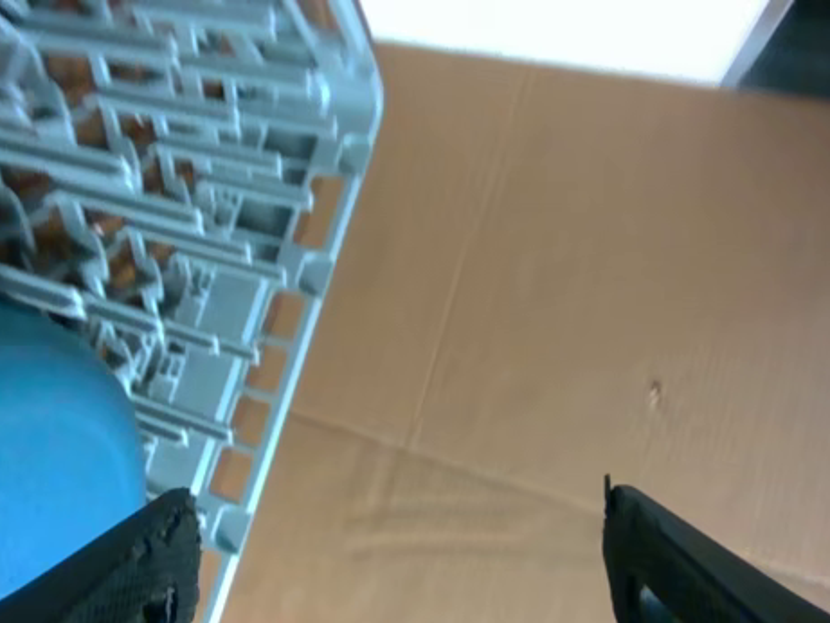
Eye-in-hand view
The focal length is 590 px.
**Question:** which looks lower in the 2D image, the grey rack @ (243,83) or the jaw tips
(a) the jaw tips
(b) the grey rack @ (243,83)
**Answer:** (a)

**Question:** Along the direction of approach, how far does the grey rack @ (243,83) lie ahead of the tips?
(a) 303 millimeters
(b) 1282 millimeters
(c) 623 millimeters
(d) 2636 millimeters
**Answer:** (a)

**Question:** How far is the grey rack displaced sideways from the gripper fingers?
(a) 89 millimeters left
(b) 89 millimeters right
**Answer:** (a)

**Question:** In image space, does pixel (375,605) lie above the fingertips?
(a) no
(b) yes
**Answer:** (a)

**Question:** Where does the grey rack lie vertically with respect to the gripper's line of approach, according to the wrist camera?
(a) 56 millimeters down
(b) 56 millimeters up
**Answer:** (b)

